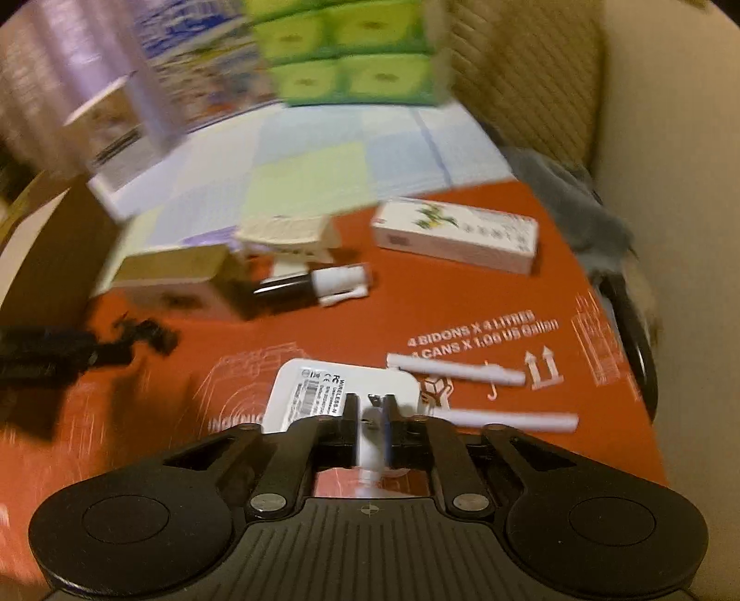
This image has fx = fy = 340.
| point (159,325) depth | 10.7 inches |
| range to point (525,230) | 9.4 inches |
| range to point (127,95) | 15.0 inches |
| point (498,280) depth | 9.9 inches |
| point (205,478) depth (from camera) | 2.4 inches |
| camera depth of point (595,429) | 7.1 inches |
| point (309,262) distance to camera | 11.0 inches |
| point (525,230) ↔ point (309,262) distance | 6.8 inches |
